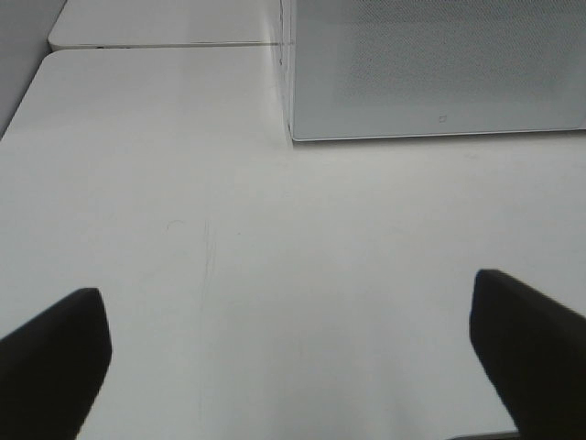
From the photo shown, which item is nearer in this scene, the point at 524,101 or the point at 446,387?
the point at 446,387

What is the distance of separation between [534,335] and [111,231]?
0.437m

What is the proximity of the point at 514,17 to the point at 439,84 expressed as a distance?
0.303 ft

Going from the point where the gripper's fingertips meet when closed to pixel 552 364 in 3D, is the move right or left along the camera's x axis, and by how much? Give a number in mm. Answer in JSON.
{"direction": "right", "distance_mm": 51}

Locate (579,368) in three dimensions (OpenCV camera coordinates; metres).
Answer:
(0.051, 0.030, 0.081)

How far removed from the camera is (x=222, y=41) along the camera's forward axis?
720mm

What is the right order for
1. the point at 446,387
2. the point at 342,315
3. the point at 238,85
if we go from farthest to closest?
the point at 238,85 → the point at 342,315 → the point at 446,387

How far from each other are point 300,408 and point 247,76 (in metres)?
0.462

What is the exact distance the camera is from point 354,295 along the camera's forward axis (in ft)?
1.381

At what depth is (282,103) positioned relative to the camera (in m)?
0.617

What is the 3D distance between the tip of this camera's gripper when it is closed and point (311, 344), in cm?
28.3

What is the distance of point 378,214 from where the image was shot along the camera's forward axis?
0.488 metres

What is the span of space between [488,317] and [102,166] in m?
0.499

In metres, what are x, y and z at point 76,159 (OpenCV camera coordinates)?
(-0.252, -0.047, 0.534)

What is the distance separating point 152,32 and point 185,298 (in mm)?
496

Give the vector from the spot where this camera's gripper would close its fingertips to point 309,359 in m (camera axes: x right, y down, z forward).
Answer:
(0.015, 0.102, 0.259)

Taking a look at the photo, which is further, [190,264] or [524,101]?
[524,101]

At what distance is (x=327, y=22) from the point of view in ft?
1.399

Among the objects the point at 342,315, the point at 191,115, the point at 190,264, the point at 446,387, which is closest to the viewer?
the point at 446,387

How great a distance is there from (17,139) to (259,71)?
1.074 feet

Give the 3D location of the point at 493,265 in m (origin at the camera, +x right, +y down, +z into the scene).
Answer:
(0.199, 0.064, 0.447)

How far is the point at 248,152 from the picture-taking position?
0.549m

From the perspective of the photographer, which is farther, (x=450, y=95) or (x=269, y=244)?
(x=450, y=95)

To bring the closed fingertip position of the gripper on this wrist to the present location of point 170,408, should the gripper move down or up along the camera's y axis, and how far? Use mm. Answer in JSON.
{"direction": "down", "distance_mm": 129}

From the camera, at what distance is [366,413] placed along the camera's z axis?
1.155 feet

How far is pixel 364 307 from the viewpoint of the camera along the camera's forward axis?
0.412 metres

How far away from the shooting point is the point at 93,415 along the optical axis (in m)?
0.347
